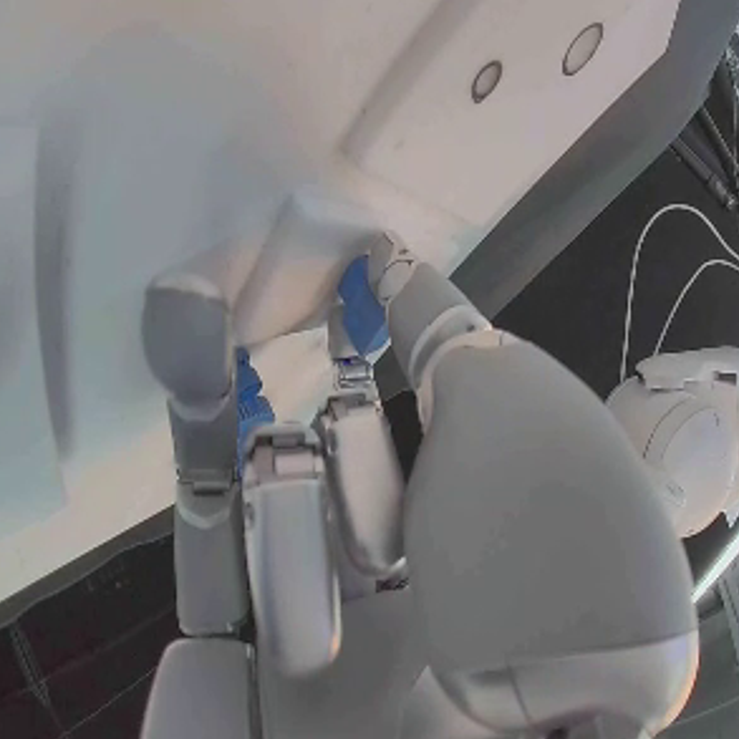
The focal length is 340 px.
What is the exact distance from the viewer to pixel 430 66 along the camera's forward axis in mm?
76

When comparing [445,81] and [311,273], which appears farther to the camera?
[311,273]

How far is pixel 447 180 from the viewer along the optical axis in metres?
0.126

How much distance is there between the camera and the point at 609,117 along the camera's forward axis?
171 millimetres

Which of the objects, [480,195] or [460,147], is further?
[480,195]

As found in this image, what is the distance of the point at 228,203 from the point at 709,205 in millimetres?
746

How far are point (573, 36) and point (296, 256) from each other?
11.7 cm

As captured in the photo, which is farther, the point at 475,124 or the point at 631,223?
the point at 631,223

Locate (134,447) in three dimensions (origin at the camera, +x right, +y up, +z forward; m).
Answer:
(-0.109, -0.027, 0.138)

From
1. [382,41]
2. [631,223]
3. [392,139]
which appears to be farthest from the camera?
[631,223]

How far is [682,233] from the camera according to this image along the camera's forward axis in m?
0.427

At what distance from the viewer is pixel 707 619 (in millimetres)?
1372

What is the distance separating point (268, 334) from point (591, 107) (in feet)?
0.632

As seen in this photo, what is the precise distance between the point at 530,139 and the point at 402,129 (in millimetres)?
88

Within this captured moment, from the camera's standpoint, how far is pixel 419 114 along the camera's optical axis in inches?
3.51

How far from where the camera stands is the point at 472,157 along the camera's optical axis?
122 millimetres

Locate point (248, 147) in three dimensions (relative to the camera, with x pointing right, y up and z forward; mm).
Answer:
(-31, 43, 75)

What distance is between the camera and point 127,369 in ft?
0.326

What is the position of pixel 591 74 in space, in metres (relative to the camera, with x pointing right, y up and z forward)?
(0.097, 0.114, 0.113)

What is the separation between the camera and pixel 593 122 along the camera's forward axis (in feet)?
0.536

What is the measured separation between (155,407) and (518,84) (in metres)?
0.170

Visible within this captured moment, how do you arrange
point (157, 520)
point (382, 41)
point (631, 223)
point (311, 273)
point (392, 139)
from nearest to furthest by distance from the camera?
point (382, 41)
point (392, 139)
point (311, 273)
point (157, 520)
point (631, 223)
